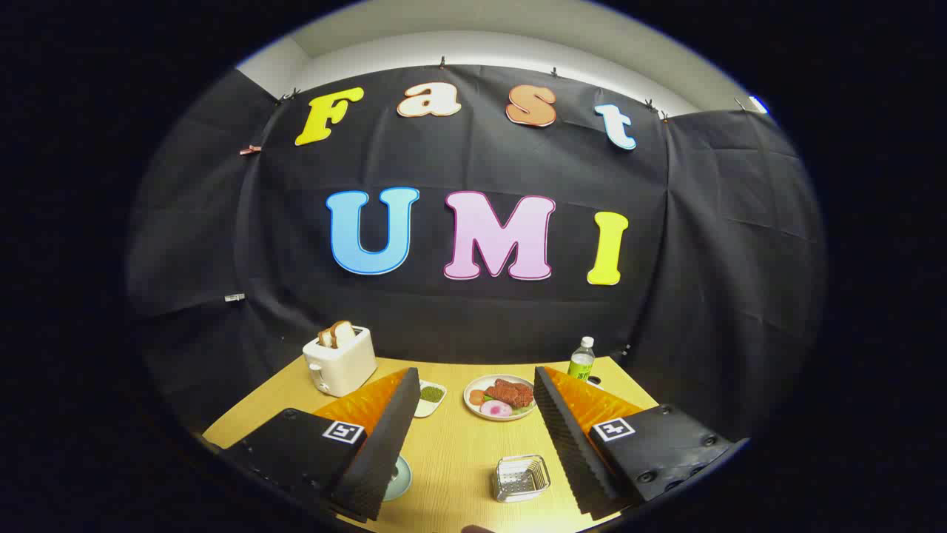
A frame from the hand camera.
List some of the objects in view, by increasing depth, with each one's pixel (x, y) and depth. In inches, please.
white toaster: [336, 372]; 19.4 in
plastic bottle: [581, 361]; 20.9 in
plate of food: [500, 397]; 21.9 in
bread slice: [342, 332]; 23.3 in
blue letter U: [345, 206]; 28.2 in
pink letter M: [476, 222]; 30.0 in
yellow letter I: [612, 226]; 31.8 in

